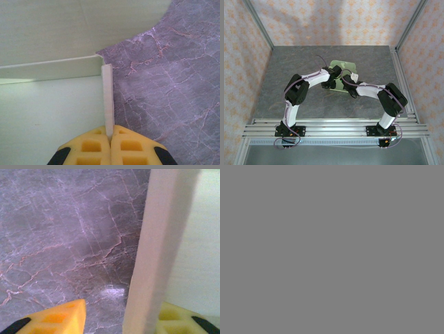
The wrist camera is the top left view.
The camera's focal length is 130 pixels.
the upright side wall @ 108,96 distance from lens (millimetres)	78
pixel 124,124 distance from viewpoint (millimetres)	121
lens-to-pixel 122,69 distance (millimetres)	131
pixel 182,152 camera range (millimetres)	110
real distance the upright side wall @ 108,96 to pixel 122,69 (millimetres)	58
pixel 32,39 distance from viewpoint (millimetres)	146
